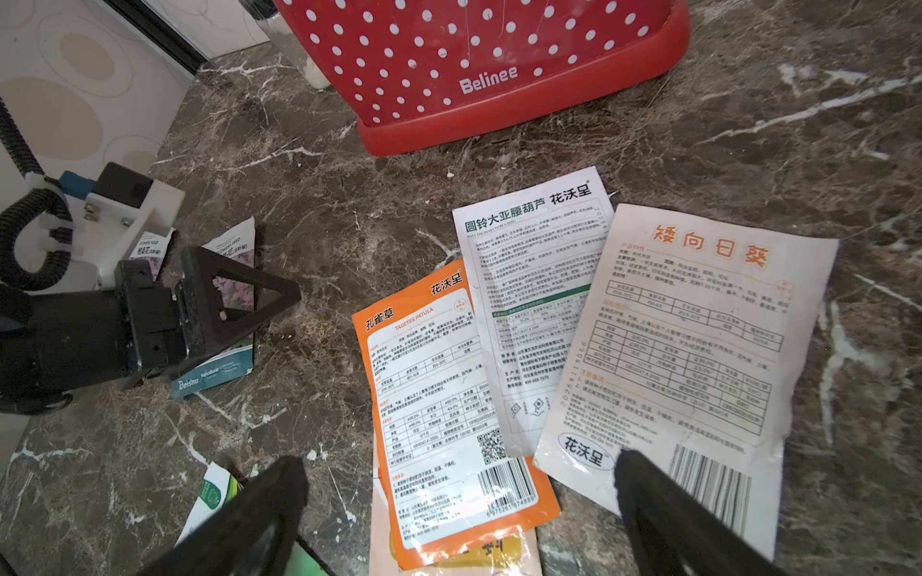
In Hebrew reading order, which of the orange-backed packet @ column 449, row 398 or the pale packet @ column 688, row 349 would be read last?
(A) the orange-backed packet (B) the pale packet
(A)
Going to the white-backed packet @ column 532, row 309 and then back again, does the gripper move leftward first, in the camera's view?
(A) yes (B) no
(B)
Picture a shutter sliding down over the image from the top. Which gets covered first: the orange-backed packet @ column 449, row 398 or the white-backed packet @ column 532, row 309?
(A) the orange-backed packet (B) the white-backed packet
(B)
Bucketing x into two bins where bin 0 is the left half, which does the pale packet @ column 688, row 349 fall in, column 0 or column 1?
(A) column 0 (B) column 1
(B)
